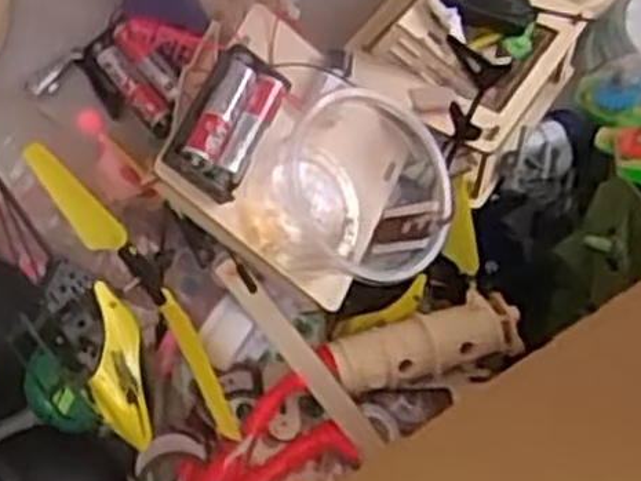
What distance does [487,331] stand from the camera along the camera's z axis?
1.519 feet

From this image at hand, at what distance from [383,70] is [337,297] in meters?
0.115

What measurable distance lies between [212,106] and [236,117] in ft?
0.037

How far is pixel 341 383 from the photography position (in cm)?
44.7

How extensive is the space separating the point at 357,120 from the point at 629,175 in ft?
0.393

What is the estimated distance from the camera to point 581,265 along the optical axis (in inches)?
18.40

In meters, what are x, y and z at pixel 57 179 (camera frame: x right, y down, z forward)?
(-0.113, -0.026, 0.419)

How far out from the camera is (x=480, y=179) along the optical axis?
18.72 inches

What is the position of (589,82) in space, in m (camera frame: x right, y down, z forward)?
(0.134, -0.082, 0.529)

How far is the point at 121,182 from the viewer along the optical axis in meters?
0.460

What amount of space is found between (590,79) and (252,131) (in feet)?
0.689

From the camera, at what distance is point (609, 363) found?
356mm

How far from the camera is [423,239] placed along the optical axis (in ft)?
1.310

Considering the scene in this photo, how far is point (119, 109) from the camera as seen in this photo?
1.624 ft

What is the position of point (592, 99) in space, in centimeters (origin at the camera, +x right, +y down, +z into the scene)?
(13.5, -7.3, 52.8)

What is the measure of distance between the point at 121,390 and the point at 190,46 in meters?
0.173

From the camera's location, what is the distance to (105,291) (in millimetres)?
389
